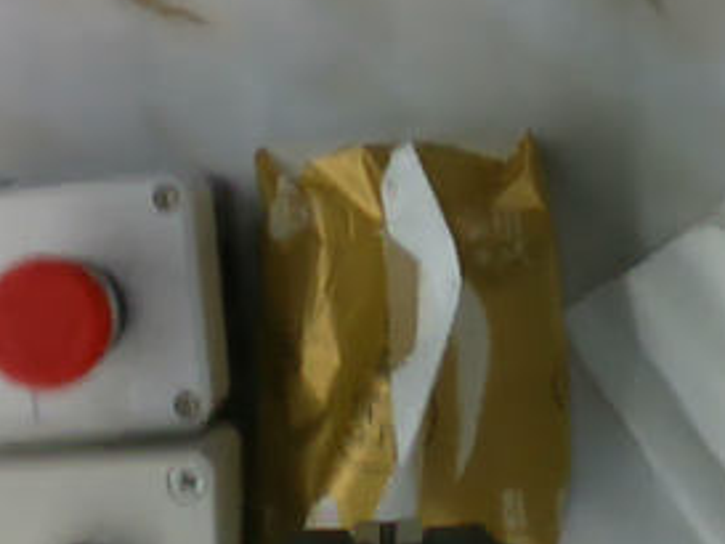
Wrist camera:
1. Is the point at (519, 51) at less than 6 inches from the camera?
no
2. camera to the point at (280, 224) distance pls
14.7 inches
3. Need depth of the gold packet at (335, 330) from the camera.
14.3 inches
4. Range to the point at (630, 25)?
15.3 inches
5. Between the point at (386, 457) and the point at (657, 187), what's closest to the camera?
the point at (386, 457)
6. What's the 3D distance the gold packet at (335, 330) to the point at (630, 25)?
5.5 inches
